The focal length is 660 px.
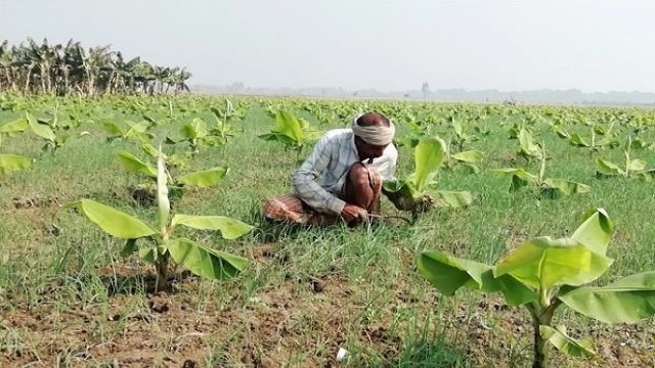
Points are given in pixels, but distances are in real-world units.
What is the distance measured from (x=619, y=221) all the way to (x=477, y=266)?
250cm

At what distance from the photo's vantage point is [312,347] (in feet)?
7.23

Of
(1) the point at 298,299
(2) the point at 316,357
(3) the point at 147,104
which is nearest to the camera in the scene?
(2) the point at 316,357

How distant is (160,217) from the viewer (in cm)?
240

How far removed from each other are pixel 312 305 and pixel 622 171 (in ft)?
12.3

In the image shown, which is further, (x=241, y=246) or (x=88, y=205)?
(x=241, y=246)

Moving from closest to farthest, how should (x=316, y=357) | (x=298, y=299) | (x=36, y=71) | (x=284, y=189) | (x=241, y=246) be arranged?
(x=316, y=357)
(x=298, y=299)
(x=241, y=246)
(x=284, y=189)
(x=36, y=71)

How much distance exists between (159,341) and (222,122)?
5346 millimetres

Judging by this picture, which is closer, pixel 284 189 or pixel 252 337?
pixel 252 337

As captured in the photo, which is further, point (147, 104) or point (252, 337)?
point (147, 104)

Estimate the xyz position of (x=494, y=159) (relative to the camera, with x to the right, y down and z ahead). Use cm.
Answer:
(185, -27, 730)

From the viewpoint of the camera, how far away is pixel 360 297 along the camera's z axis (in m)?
2.60

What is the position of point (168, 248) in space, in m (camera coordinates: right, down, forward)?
(-0.58, 0.24, 2.42)

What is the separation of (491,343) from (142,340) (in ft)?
3.84

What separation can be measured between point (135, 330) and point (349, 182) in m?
1.43

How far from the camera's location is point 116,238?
3.11m

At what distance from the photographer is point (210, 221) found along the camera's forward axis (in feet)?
8.38

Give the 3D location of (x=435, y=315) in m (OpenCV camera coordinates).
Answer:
(0.40, 0.49, 2.45)

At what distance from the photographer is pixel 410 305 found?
101 inches

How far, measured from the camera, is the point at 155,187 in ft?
13.9

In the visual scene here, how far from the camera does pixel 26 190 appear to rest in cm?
464

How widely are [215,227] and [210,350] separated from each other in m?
0.59

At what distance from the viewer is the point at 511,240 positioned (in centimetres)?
349
